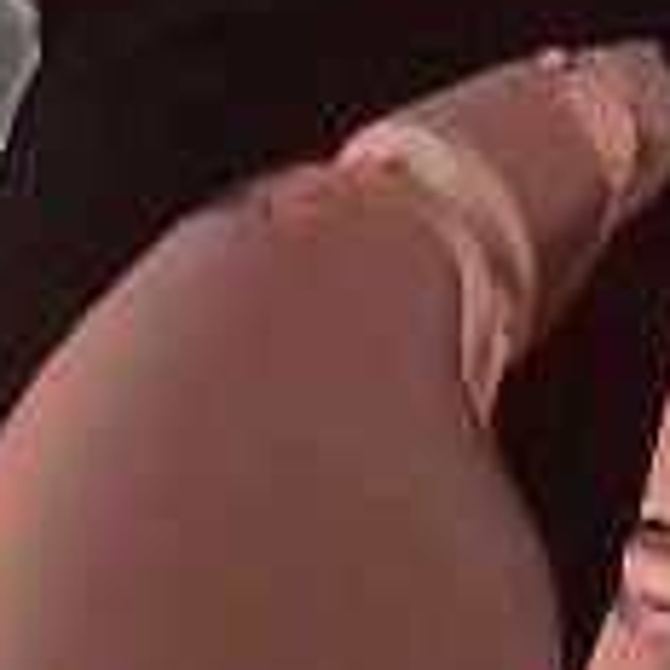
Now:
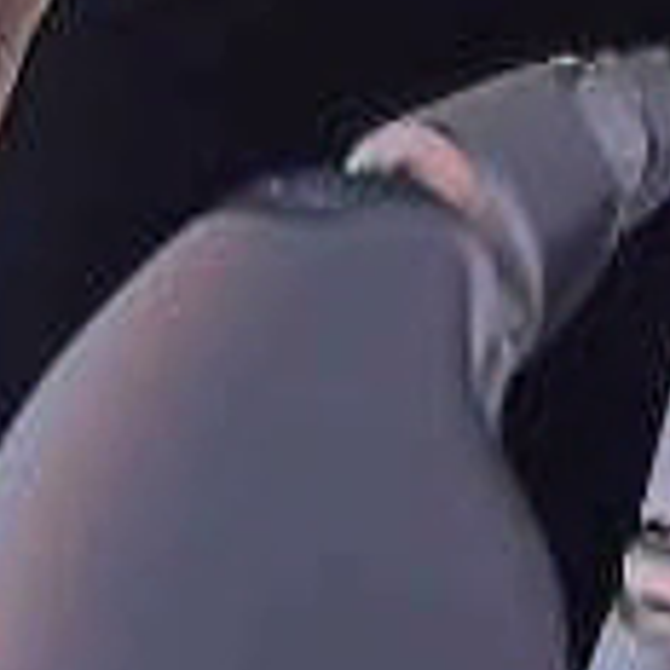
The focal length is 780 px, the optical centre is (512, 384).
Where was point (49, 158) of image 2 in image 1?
[40, 215]
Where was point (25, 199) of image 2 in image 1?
[18, 256]
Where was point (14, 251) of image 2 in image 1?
[9, 308]
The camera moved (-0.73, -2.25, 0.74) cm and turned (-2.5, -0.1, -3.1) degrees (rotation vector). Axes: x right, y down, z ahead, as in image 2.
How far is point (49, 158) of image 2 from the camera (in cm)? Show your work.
In image 1: (40, 215)
Lens distortion: too large to triangulate
Estimated depth ≈ 126.4 cm
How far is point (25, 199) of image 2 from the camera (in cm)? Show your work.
In image 1: (18, 256)
Lens distortion: too large to triangulate
Estimated depth ≈ 125.6 cm
